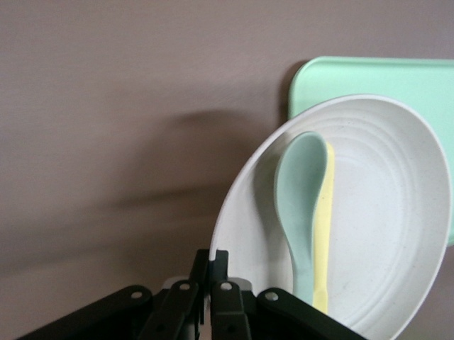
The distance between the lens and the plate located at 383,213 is 22.2 cm.
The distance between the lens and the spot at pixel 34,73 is 18.8 cm.
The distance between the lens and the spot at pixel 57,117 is 19.9 cm.
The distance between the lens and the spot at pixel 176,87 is 22.6 cm.
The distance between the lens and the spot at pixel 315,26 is 26.3 cm.
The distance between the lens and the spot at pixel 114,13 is 19.8 cm.
